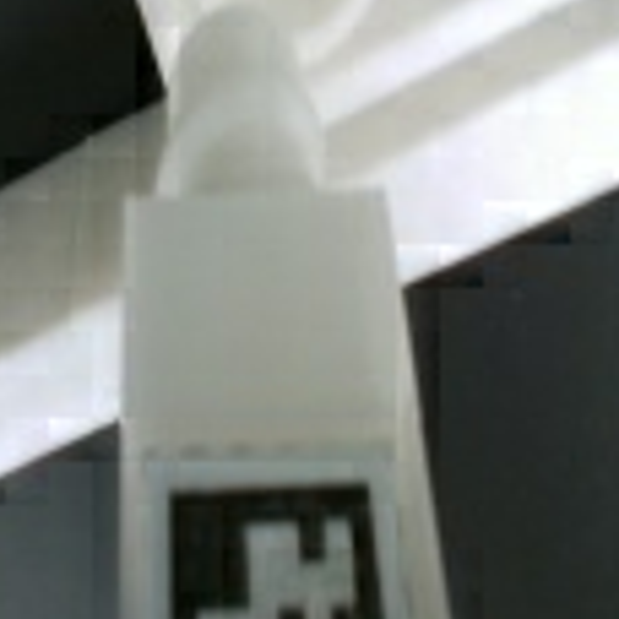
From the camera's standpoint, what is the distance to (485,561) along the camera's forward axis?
274mm

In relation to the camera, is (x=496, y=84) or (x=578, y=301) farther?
(x=578, y=301)

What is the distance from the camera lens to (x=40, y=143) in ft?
0.614

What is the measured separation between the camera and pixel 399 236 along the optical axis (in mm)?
167

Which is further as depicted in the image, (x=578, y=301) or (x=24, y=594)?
(x=24, y=594)

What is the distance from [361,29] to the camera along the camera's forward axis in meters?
0.155

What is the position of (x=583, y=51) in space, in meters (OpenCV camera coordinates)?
(0.047, -0.025, 0.154)

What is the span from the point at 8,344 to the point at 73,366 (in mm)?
14

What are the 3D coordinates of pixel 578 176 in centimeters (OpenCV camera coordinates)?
(5.0, -1.4, 16.5)

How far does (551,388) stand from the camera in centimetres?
23.9

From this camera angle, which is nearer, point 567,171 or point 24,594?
point 567,171

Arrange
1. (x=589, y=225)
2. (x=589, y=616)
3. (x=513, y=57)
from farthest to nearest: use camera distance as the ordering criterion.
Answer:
(x=589, y=616), (x=589, y=225), (x=513, y=57)

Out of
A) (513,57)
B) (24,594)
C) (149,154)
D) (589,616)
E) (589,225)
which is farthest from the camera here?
(589,616)

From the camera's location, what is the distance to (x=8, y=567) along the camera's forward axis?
0.843 ft

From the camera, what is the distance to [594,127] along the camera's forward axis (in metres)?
0.161

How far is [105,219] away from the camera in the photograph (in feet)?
0.584

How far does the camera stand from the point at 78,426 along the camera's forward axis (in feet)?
0.596

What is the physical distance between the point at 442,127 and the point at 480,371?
0.084 metres

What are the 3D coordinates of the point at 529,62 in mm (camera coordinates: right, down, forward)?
(38, -24, 155)

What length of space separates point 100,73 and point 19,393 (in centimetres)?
4.2

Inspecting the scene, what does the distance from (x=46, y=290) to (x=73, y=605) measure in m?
0.110

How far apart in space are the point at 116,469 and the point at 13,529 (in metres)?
0.036

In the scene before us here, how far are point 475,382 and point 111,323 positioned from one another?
107 mm
